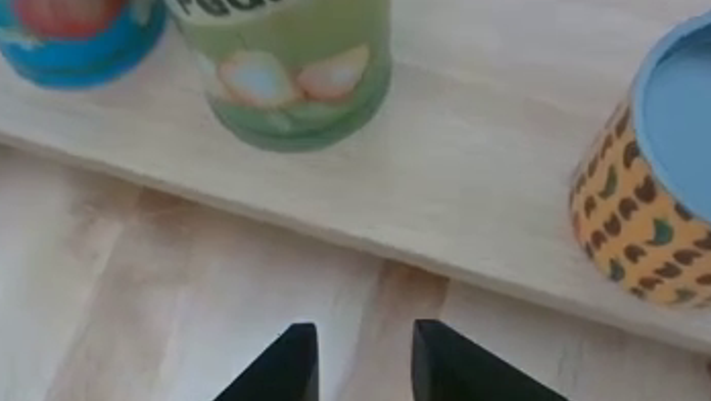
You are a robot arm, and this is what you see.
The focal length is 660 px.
From the camera's point of view, is the spot at pixel column 581, row 46 more than 7 inches away? Reply YES or NO. -> YES
Measure the spot at pixel column 113, row 340 to the spot at pixel column 581, row 46, straight line. -> Somewhere around 8.1 inches.
Tell me the distance between the camera and the spot at pixel column 137, row 23. -> The depth is 9.1 inches.
